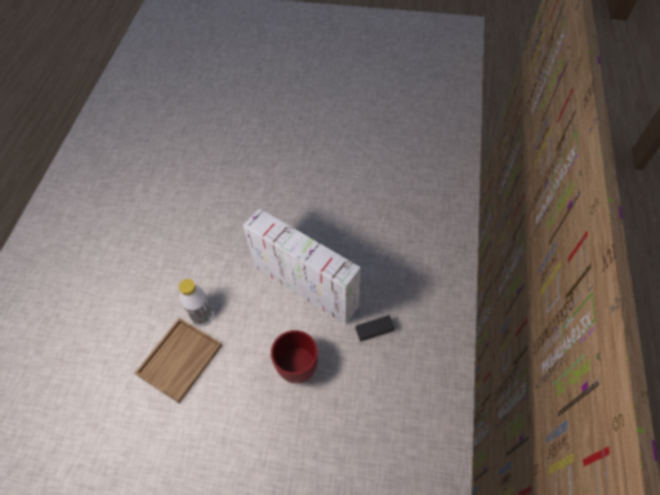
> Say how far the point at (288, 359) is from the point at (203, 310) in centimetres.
About 19.3cm.
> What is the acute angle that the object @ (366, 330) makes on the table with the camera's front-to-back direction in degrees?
About 74 deg.
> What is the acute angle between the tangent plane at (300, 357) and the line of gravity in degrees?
About 89 deg.
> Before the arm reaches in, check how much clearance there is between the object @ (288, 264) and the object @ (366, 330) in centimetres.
About 2.2cm.
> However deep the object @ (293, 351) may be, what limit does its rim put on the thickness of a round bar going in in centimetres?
About 7.9cm.
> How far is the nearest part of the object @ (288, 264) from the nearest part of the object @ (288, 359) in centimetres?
About 8.0cm.
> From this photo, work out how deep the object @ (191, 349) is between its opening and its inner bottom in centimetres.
About 1.2cm.
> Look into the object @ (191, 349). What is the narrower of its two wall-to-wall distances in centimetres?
About 9.9cm.
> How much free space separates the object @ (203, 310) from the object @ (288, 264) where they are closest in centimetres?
About 12.9cm.
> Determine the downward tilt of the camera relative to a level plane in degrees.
About 58 deg.
